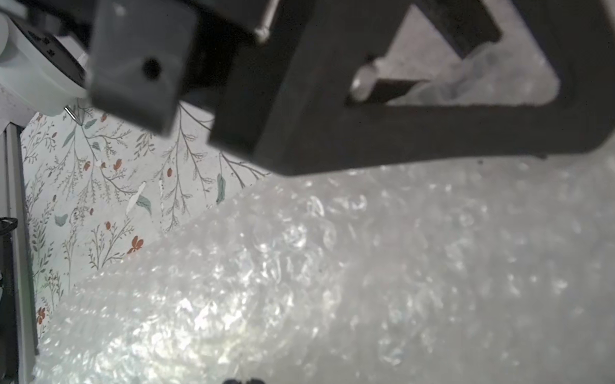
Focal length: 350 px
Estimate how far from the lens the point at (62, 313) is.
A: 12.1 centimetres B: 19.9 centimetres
A: 12.1 centimetres
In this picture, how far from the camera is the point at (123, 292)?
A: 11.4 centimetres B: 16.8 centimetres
A: 11.4 centimetres
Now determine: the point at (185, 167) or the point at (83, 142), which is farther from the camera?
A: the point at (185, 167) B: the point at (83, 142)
B: the point at (83, 142)
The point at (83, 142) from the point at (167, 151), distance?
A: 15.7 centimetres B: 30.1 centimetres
A: 15.7 centimetres
